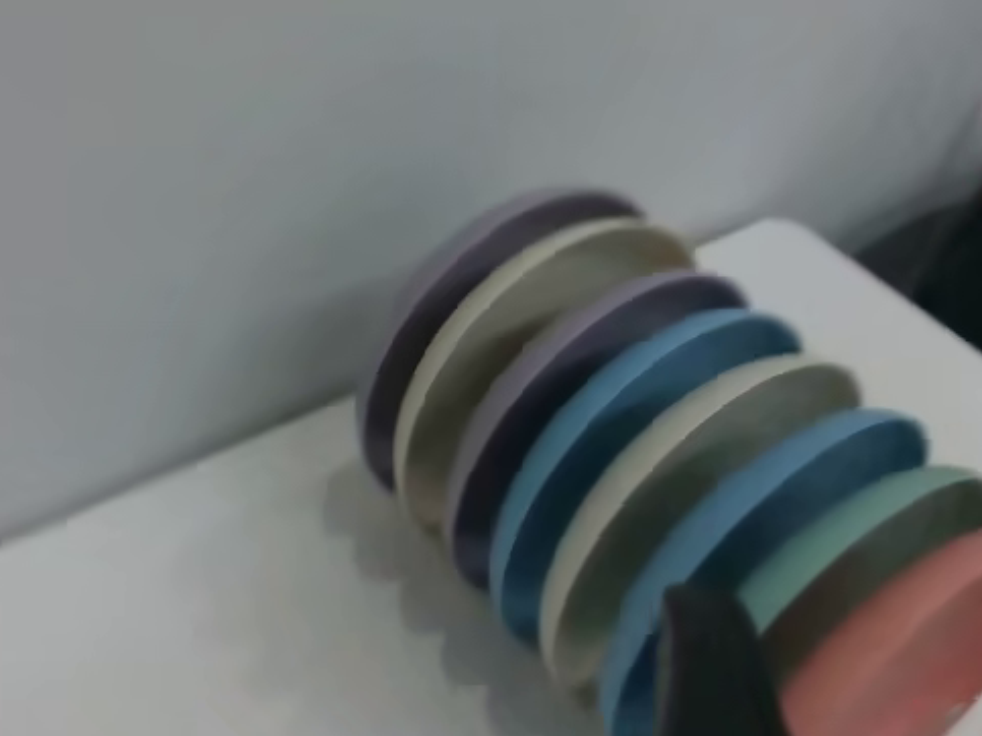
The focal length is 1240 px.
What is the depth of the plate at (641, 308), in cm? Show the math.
True span ≈ 16.3 cm
Edge pixels: (445, 532), (684, 271)
Span in the image = sqrt((684 - 445)^2 + (532 - 271)^2) = 354 px
Distance = focal length * true span / span in the image = 1240 * 16.3 / 354 = 57.1 cm
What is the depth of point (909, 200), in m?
1.128
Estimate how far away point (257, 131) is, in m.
0.556
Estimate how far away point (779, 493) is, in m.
0.478
